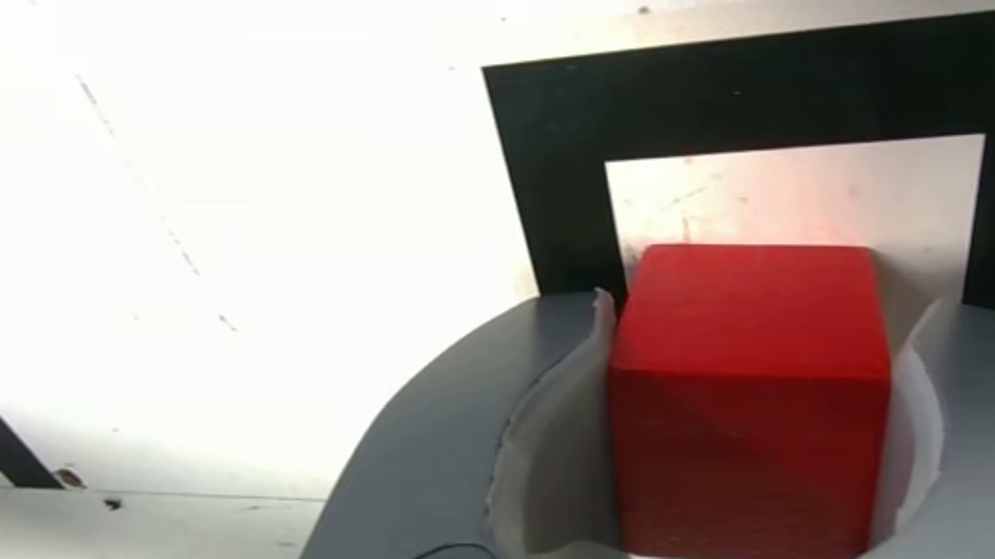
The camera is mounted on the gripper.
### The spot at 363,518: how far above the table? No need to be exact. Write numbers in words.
Eight centimetres

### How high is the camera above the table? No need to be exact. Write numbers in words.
Twelve centimetres

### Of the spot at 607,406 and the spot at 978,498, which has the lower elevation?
The spot at 607,406

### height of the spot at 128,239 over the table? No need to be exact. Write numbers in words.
Zero centimetres

